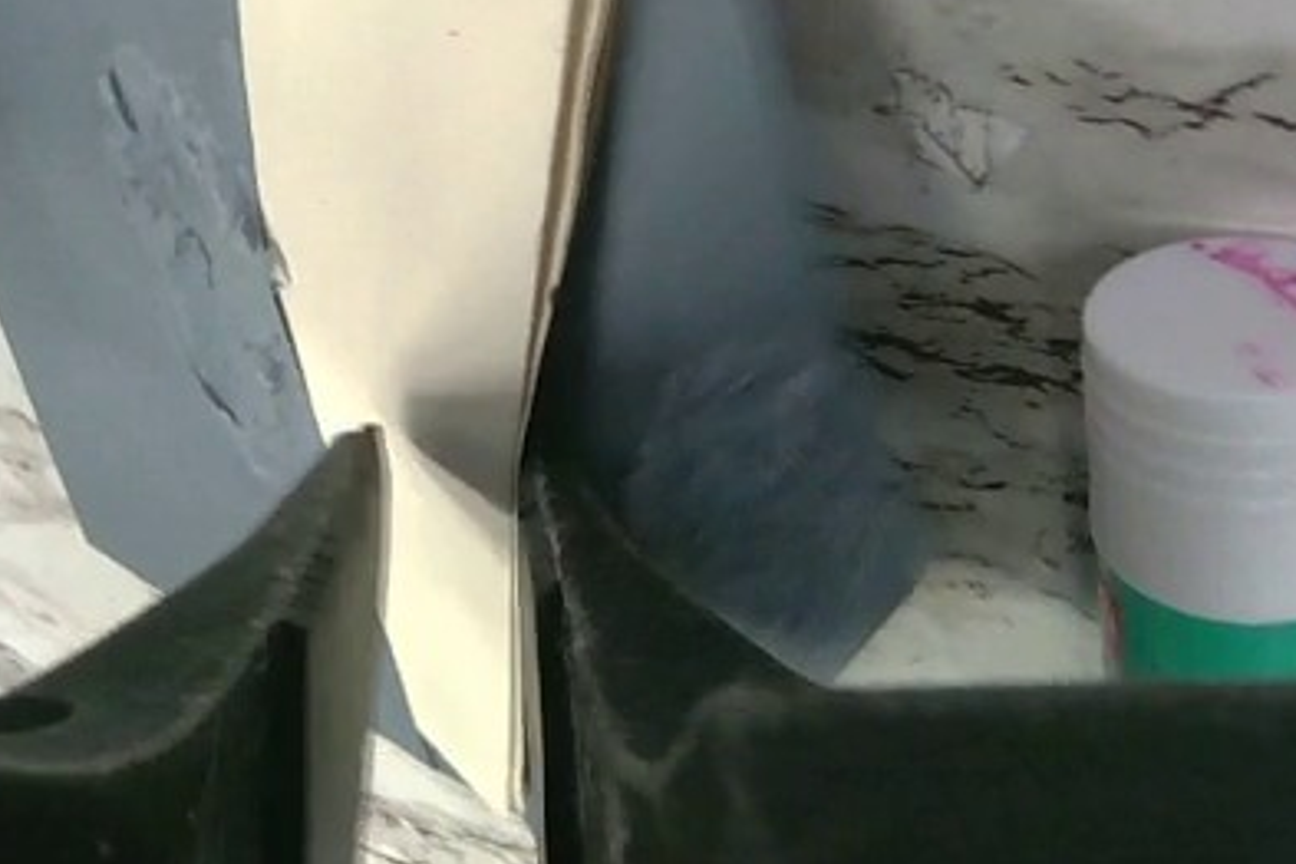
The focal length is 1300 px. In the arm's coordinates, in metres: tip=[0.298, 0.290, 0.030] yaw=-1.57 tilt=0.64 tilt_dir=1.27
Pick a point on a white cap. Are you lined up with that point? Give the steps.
White cap: pixel (1241, 357)
Where the gripper would land, going straight down: (457, 462)
Error right in the picture ≈ 0.068 m
Error up in the picture ≈ 0.052 m
Picture right, in the arm's axes = (cos(yaw), sin(yaw)) = (cos(-1.57), sin(-1.57)) = (0.001, -1.000)
Picture up, in the arm's axes = (-sin(yaw), cos(yaw)) = (1.000, 0.001)
Move = error right × picture right + error up × picture up = 0.068 × (0.001, -1.000) + 0.052 × (1.000, 0.001) = (0.052, -0.068) m
New position = tip + move = (0.298, 0.290) + (0.052, -0.068) = (0.350, 0.222) m
Length of the move = √(0.052² + (-0.068)²) = 0.086 m
Lined up (within 0.02 m)? 0.086 ≥ 0.02, so no
